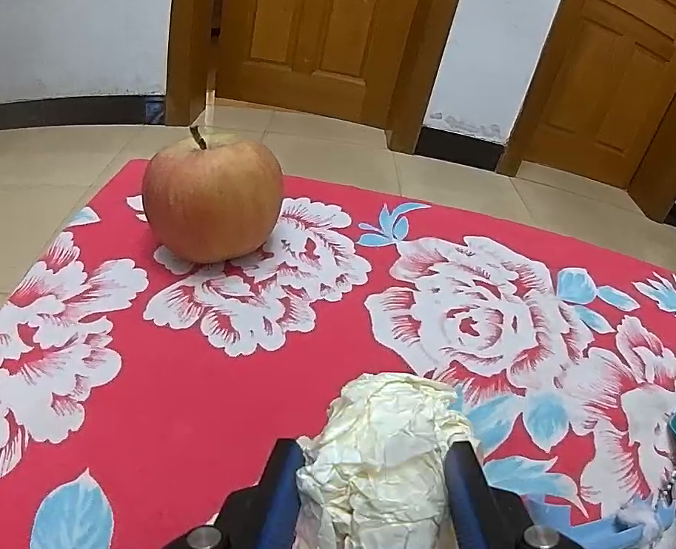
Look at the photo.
What is the depth value of the apple near (211, 198)? Answer in a sentence.
The camera depth at the apple near (211, 198) is 197 millimetres.

How far away does the small blue scrap near (606, 531) sit from the point where this was shot? Answer in a sentence.
The small blue scrap near (606, 531) lies at roughly 125 millimetres from the camera.

What depth does the camera see the crumpled cream paper ball near (381, 476) at? Answer in a sentence.
The crumpled cream paper ball near (381, 476) lies at roughly 102 millimetres from the camera.

does the camera sit more than 200 millimetres from the point at (648, 302)
yep

